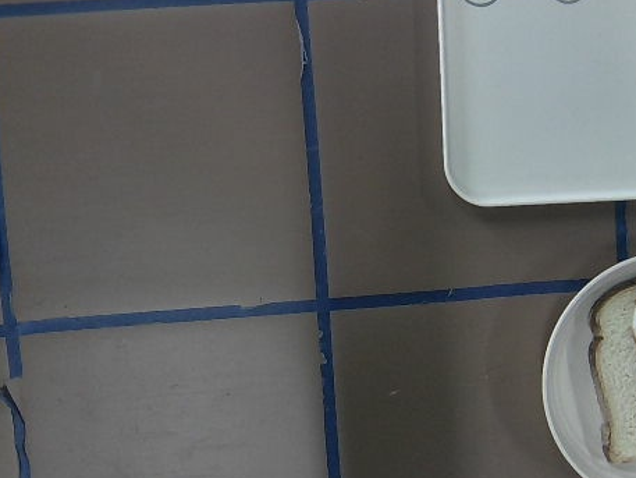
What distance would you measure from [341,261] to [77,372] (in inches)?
8.75

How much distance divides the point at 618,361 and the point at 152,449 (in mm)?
368

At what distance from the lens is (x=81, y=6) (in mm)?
499

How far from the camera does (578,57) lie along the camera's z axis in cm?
50.9

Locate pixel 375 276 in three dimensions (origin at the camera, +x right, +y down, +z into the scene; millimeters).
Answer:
(45, 30, 505)

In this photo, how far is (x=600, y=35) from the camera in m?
0.510

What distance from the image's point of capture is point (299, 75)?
0.504 meters

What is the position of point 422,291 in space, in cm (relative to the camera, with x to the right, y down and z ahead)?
(8.2, 4.2, 50.6)

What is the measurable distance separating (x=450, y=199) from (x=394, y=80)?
0.335 ft

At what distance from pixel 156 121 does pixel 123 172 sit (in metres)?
0.046

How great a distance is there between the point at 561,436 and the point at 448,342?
0.111 m

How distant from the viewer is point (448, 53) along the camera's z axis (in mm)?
506

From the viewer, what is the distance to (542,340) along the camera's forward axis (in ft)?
1.668

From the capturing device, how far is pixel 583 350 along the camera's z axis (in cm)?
50.2

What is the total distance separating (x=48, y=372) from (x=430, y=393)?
11.77 inches

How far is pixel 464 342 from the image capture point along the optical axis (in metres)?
0.506

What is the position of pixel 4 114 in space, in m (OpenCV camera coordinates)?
(-0.236, -0.093, 0.497)

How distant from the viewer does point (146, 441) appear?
49.8cm
